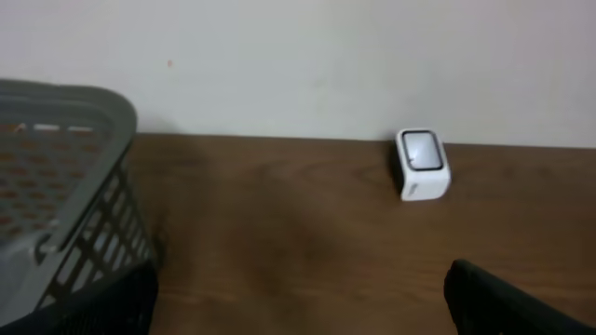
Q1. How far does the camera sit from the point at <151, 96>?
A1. 60 centimetres from the camera.

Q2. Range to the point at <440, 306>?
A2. I'd estimate 46 centimetres.

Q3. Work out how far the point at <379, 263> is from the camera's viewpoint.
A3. I'd estimate 49 centimetres.

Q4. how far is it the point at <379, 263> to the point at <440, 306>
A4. The distance is about 11 centimetres.

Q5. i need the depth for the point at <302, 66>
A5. It's about 55 centimetres away.

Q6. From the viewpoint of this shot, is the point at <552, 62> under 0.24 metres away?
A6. No

